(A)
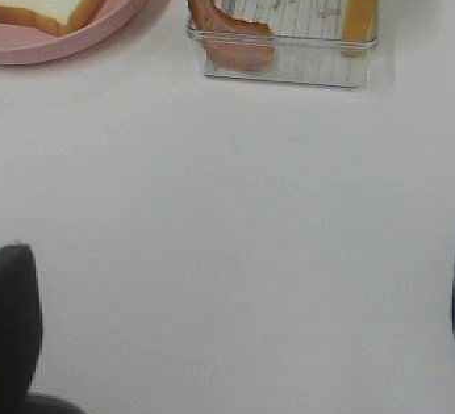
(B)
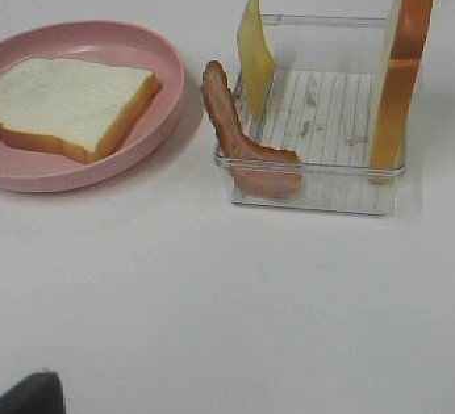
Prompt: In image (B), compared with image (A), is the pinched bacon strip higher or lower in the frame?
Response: lower

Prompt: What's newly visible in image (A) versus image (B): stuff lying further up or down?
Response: down

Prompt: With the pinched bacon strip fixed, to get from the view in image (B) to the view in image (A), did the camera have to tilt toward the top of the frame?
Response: no

